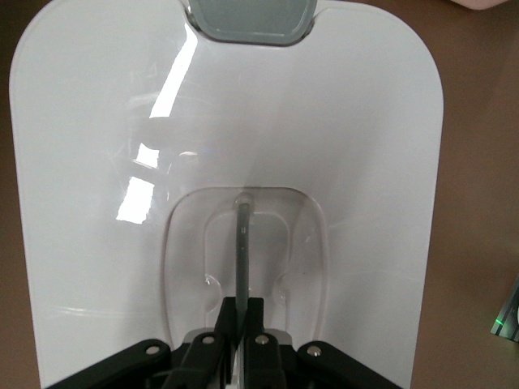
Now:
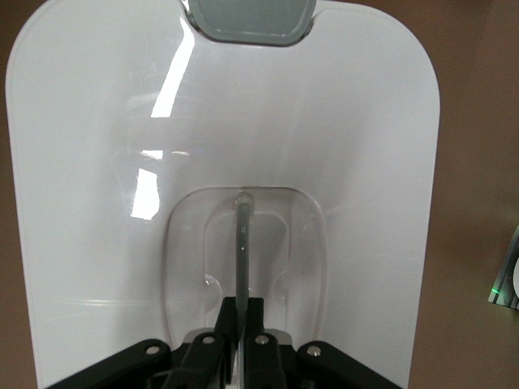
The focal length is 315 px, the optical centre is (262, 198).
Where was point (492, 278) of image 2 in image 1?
[496, 309]
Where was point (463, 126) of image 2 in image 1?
[475, 158]
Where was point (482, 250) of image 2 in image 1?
[487, 282]
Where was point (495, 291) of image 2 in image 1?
[498, 322]
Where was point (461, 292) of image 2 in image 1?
[462, 322]
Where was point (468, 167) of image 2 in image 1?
[477, 199]
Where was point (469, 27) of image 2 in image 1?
[486, 63]
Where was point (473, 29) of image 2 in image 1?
[491, 65]
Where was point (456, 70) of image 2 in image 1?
[471, 103]
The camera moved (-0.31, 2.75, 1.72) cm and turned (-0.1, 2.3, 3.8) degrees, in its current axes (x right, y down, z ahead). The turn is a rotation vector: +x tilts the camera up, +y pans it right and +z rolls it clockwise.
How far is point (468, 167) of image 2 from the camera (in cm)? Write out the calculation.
In image 1: (477, 199)
Lens distortion: small
Without the rotation = (477, 199) rotated by (0.1, -2.3, -3.8) degrees = (459, 185)
Parallax in y = 185 − 167 = 18 px
Pixels from centre = 185 − 198 = -13 px
Depth = (focal length × move down − pixels from centre × move ahead) / parallax = (315 × 2.75 − (-13) × 1.72) / 18 = (866.25 − (-22.36)) / 18 = 888.61 / 18 = 49.4 cm
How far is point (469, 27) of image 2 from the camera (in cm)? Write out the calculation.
In image 1: (486, 63)
Lens distortion: small
Without the rotation = (486, 63) rotated by (0.1, -2.3, -3.8) degrees = (459, 52)
Parallax in y = 52 − 27 = 25 px
Pixels from centre = 52 − 198 = -146 px
Depth = (focal length × move down − pixels from centre × move ahead) / parallax = (315 × 2.75 − (-146) × 1.72) / 25 = (866.25 − (-251.12)) / 25 = 1117.37 / 25 = 44.7 cm
